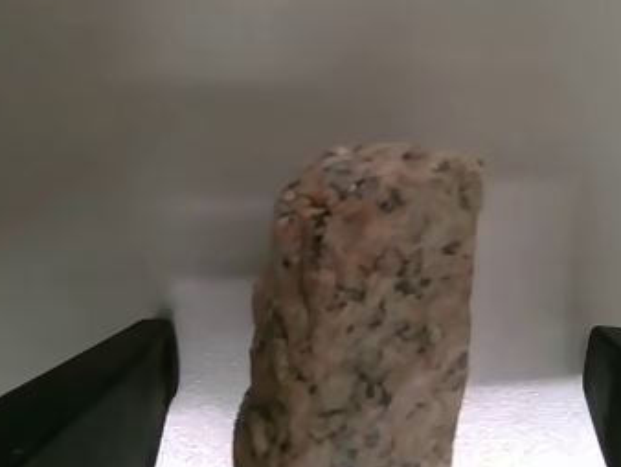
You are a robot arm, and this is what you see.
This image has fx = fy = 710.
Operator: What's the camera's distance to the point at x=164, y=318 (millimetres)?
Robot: 109 mm.
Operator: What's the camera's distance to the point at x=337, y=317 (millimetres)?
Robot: 80 mm.
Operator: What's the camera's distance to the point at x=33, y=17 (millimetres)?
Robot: 105 mm.
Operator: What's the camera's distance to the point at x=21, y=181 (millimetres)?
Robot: 108 mm.
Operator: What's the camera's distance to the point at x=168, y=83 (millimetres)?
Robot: 107 mm.
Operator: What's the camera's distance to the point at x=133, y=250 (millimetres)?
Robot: 110 mm.
